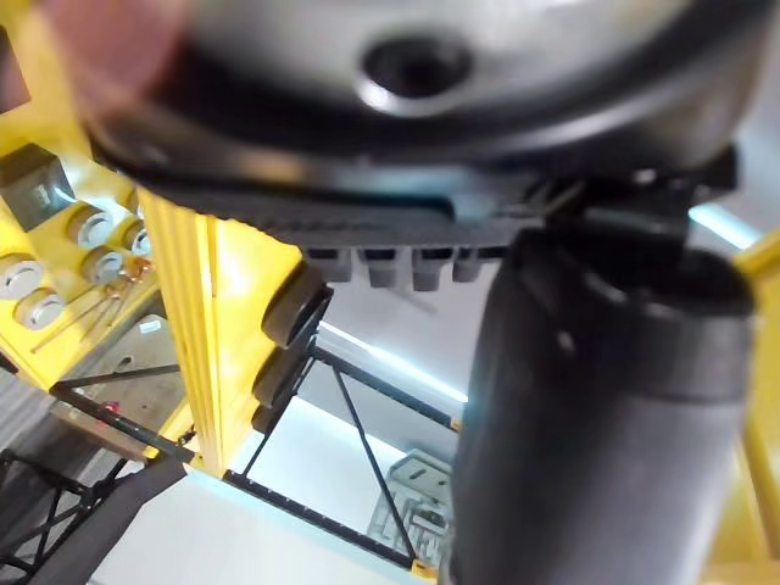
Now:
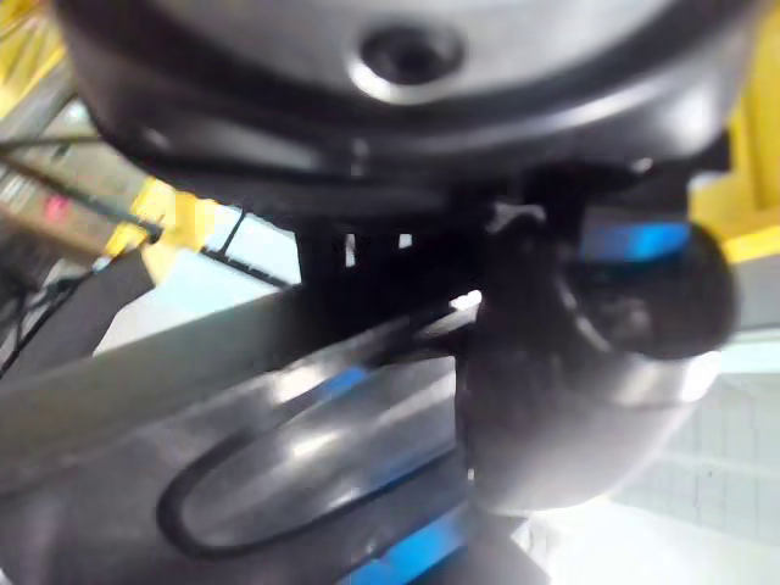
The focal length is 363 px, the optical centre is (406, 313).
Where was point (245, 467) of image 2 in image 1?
out of view
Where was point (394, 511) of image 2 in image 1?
out of view
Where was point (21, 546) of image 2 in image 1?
out of view
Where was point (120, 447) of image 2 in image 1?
out of view
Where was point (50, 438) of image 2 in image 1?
out of view
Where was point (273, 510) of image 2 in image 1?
out of view
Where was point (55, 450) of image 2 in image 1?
out of view
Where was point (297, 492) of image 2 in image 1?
out of view
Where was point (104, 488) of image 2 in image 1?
out of view
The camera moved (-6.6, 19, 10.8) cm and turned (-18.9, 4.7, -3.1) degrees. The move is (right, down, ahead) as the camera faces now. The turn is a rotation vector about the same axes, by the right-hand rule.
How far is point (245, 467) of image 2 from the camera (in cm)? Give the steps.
In image 1: out of view, so can't triangulate
Depth ≈ 8.9 cm
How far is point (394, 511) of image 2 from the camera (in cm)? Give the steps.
In image 1: out of view, so can't triangulate
Depth ≈ 13.0 cm
